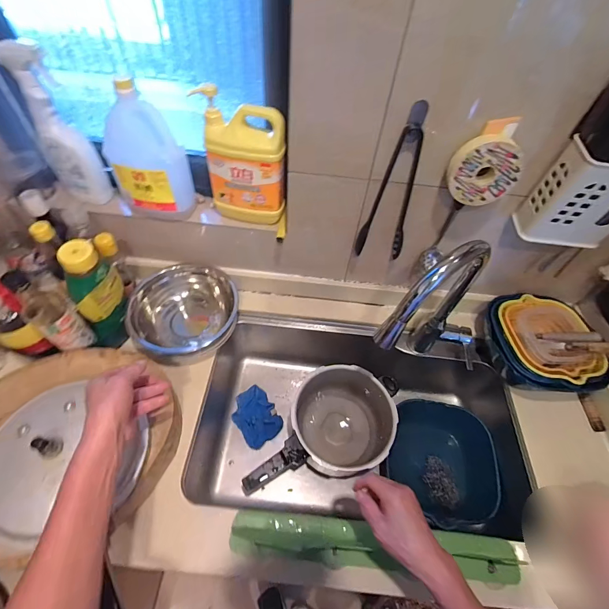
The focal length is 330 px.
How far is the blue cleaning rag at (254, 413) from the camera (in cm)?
85.1
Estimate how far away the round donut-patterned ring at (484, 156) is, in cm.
51.9
